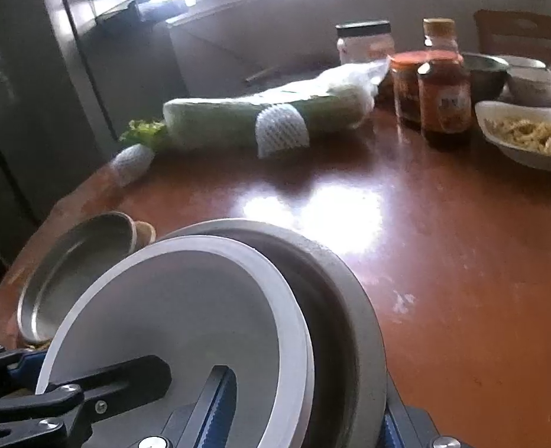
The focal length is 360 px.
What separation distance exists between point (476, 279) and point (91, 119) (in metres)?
1.027

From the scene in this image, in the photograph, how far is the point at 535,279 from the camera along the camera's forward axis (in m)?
0.209

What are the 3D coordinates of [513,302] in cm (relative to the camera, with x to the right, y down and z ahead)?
(15.7, 4.7, 20.0)

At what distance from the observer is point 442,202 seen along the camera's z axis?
308 mm

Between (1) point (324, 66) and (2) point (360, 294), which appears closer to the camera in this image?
(2) point (360, 294)

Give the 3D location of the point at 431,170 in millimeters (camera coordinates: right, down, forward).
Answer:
(163, -61, 359)

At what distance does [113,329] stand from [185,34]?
151.5 cm

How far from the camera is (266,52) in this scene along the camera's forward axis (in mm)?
1373

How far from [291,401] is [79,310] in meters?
0.097

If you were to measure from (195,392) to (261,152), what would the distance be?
0.327 meters

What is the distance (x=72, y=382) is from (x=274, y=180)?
33.1 cm

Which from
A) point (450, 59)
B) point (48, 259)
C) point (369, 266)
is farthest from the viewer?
point (450, 59)

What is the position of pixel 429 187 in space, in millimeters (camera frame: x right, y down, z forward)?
(148, -39, 332)

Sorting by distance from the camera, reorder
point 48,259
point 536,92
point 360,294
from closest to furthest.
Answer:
point 360,294
point 48,259
point 536,92

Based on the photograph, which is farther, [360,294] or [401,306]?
[401,306]

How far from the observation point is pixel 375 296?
23.7 cm

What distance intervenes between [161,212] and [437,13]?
4.302ft

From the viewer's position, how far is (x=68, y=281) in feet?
0.988

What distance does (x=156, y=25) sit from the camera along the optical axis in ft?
4.071

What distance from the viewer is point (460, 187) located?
1.057 ft

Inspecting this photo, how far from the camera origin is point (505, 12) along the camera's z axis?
0.924m

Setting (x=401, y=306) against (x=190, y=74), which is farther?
(x=190, y=74)

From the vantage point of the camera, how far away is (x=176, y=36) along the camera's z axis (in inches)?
53.66
